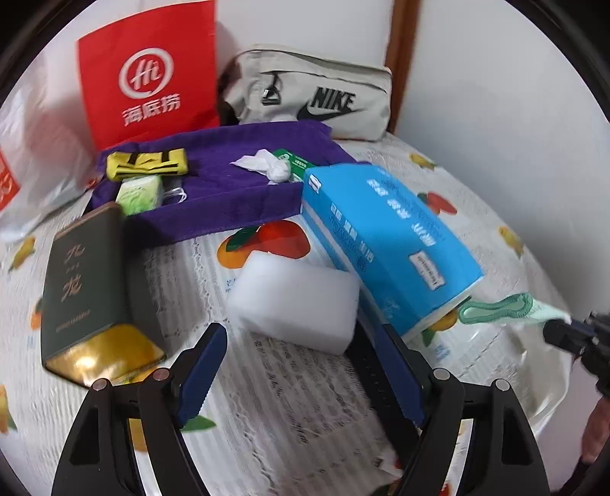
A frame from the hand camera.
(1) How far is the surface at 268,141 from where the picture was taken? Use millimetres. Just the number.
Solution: 338
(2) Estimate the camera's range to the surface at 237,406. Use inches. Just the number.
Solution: 4.8
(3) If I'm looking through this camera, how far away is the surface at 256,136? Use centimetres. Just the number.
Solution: 33.4
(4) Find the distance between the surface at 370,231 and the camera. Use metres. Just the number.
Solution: 0.150
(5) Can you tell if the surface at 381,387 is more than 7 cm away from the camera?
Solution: yep
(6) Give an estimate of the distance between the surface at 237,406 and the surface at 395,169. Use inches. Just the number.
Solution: 15.3
